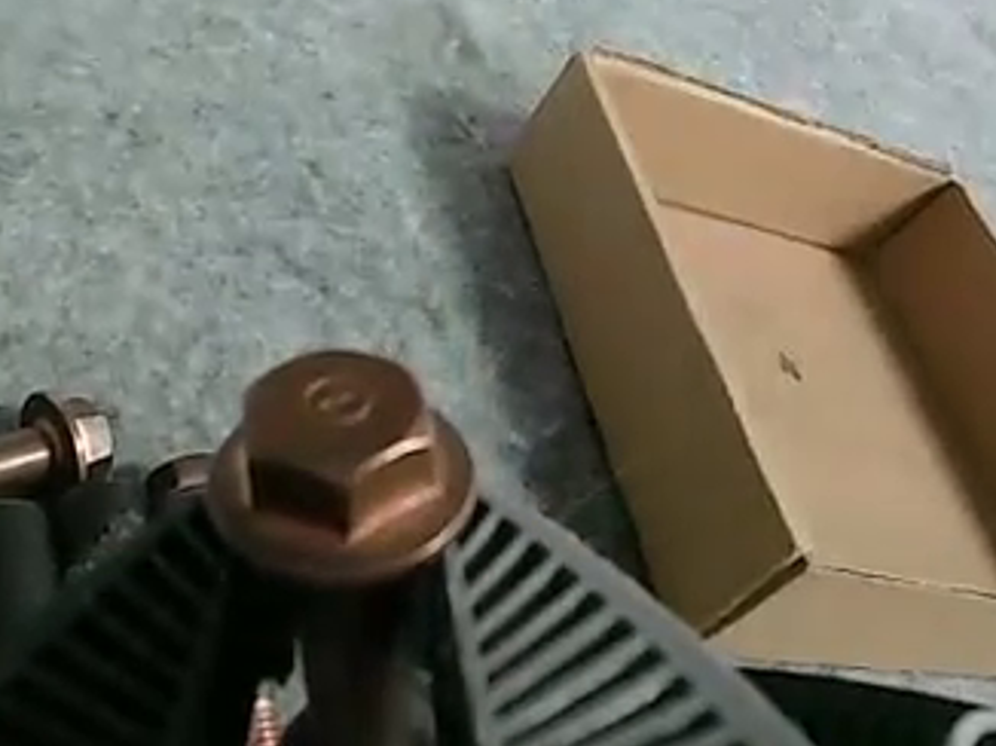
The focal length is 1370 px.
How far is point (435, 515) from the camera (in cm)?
11.2
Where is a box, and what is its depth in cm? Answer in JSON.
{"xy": [869, 460], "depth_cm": 37.8}
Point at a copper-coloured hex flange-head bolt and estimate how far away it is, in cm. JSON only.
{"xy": [340, 484], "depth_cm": 10.7}
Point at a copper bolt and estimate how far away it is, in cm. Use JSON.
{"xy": [62, 438], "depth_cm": 23.9}
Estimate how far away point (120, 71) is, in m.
0.329
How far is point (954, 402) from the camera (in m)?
0.417
